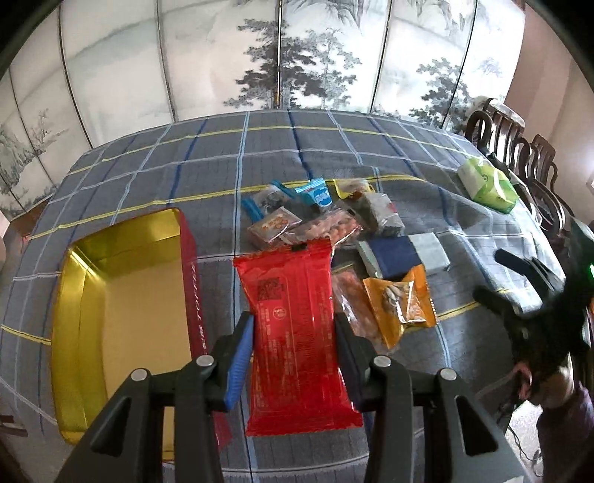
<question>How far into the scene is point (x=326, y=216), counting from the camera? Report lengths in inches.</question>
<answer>Approx. 10.1 inches.</answer>
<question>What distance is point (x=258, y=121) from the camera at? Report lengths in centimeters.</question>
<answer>Approx. 44.8 centimeters.</answer>
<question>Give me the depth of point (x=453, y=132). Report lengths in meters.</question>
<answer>Approx. 1.009 meters.</answer>
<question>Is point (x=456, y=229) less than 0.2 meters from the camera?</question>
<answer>No.</answer>
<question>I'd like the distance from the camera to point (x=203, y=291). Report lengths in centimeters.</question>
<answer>Approx. 22.0 centimeters.</answer>
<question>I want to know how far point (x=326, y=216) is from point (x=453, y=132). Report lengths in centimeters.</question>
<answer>Approx. 143.6 centimeters.</answer>
